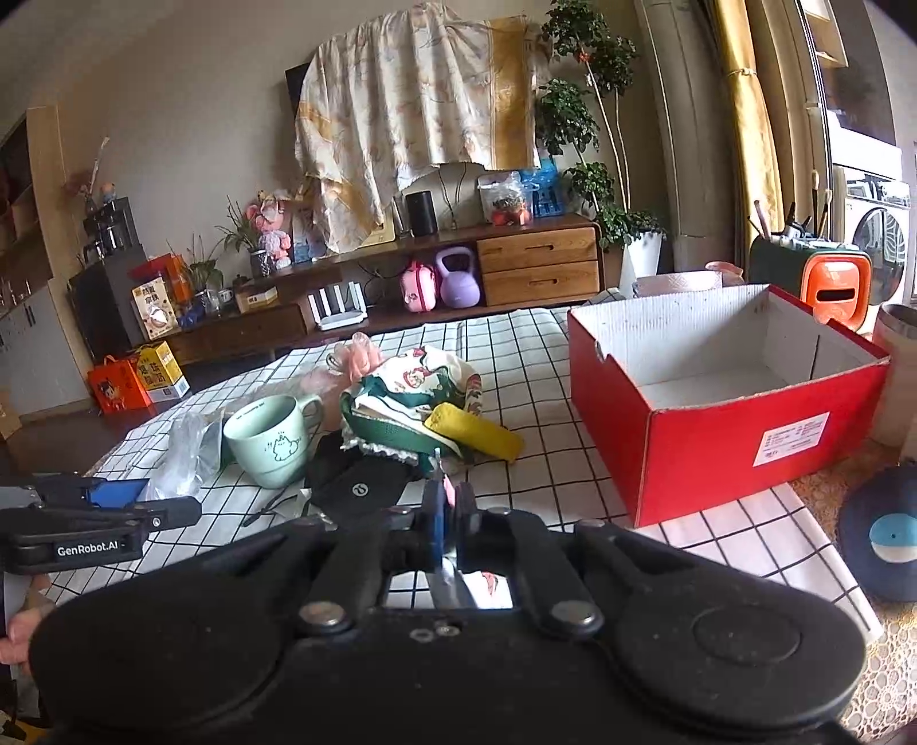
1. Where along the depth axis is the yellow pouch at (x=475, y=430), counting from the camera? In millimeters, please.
408mm.
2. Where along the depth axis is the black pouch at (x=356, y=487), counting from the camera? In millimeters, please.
355mm.
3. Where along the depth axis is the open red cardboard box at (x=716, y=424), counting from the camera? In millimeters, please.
244mm.
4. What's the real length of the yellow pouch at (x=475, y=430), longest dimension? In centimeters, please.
9.7cm.
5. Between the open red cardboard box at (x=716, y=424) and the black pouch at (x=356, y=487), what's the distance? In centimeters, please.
28.7cm.
